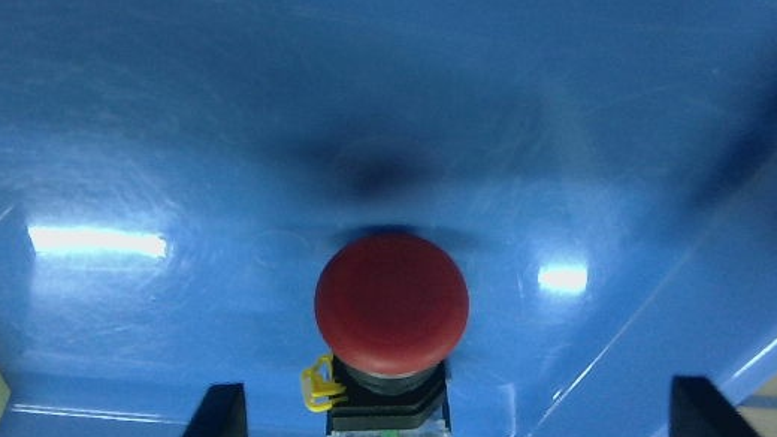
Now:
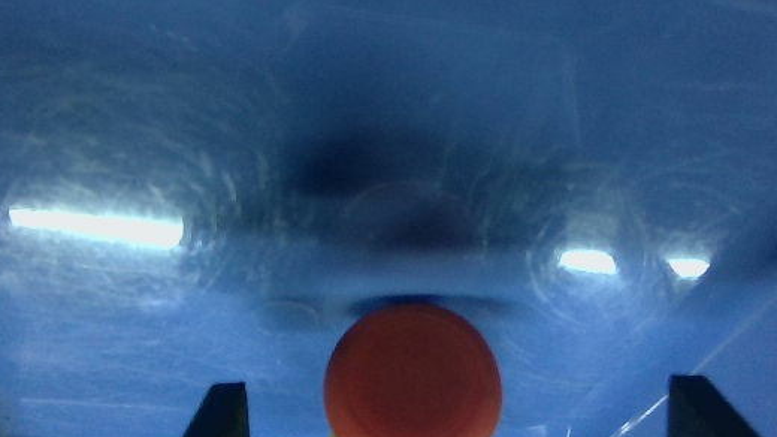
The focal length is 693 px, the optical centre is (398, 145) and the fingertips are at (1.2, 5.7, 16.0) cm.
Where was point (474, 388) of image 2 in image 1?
[445, 297]
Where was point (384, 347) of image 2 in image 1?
[366, 265]
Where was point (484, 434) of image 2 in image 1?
[454, 336]
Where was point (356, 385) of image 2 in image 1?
[342, 294]
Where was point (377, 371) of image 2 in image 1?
[360, 284]
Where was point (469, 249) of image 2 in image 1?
[440, 180]
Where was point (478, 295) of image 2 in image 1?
[449, 227]
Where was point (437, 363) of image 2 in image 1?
[412, 277]
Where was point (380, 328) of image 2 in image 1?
[362, 249]
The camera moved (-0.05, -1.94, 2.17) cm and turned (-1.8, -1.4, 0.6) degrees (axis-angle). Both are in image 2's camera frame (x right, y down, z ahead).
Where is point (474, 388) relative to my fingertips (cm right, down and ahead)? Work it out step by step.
Same point in image 1: (445, 297)
Lens distortion: small
Without the rotation = (445, 297) rotated by (1.8, 1.4, -0.6) degrees = (463, 274)
Disparity in y = 274 − 388 = -114 px
Pixels from centre = 274 − 145 = 129 px
Depth = (focal length × move down − pixels from centre × move ahead) ÷ disparity = (693 × (-1.94) − 129 × 2.17) ÷ (-114) = (-1344.42 − 279.93) ÷ (-114) = -1624.35 ÷ (-114) = 14.2 cm
Right of the camera = (x − centre x) × depth ÷ focal length = (474 − 398) × 14.2 ÷ 693 = 1.6 cm
Down from the camera = (y − centre y) × depth ÷ focal length = (388 − 145) × 14.2 ÷ 693 = 5.0 cm
From the fingertips = (right, down, depth) − fingertips = (1.6, 5.0, 14.2) − (1.2, 5.7, 16.0) = (0.4, -0.7, -1.8) cm
Between the fingers? yes
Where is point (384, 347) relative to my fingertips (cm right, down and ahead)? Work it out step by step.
Same point in image 1: (366, 265)
Lens distortion: small
Without the rotation = (366, 265) rotated by (1.8, 1.4, -0.6) degrees = (384, 243)
Disparity in y = 243 − 347 = -104 px
Pixels from centre = 243 − 145 = 98 px
Depth = (focal length × move down − pixels from centre × move ahead) ÷ disparity = (693 × (-1.94) − 98 × 2.17) ÷ (-104) = (-1344.42 − 212.66) ÷ (-104) = -1557.08 ÷ (-104) = 15.0 cm
Right of the camera = (x − centre x) × depth ÷ focal length = (384 − 398) × 15.0 ÷ 693 = -0.3 cm
Down from the camera = (y − centre y) × depth ÷ focal length = (347 − 145) × 15.0 ÷ 693 = 4.4 cm
From the fingertips = (right, down, depth) − fingertips = (-0.3, 4.4, 15.0) − (1.2, 5.7, 16.0) = (-1.5, -1.3, -1.0) cm
Between the fingers? maybe
